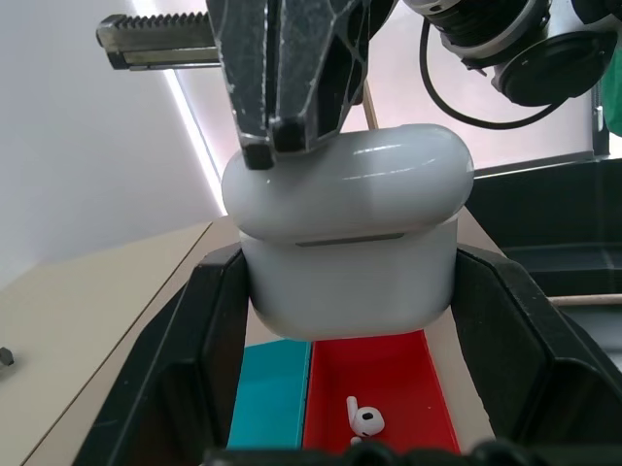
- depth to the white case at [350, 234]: 7.6cm
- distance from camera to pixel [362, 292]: 8.6cm
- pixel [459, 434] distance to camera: 19.1cm
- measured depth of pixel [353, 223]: 7.3cm
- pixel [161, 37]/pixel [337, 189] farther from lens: Pixel [161, 37]
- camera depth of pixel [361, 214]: 7.2cm
